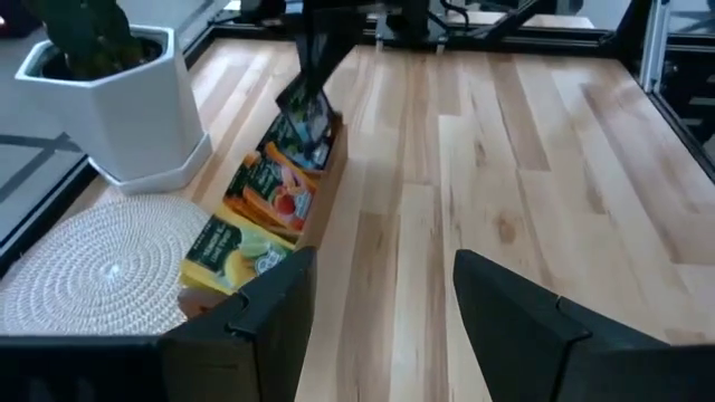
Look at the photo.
Question: How far should you strafe to line up with the packet at (x=237, y=250)? Roughly is fine.
Answer: 11cm left

Question: Tell me how much farther the gripper must advance to line up with the packet at (x=237, y=250). Roughly is fine.
Answer: approximately 16cm

